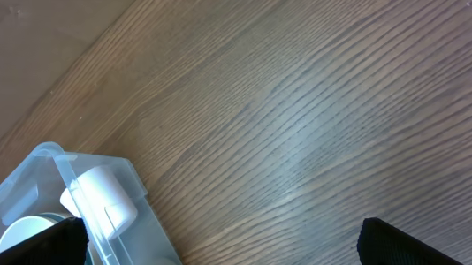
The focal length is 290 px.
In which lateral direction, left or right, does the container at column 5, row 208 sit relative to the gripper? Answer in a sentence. With respect to the fingers, the container is located on the left.
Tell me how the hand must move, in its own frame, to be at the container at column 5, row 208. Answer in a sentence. Shift 29.4 cm to the left, 19.0 cm down and 23.6 cm forward.
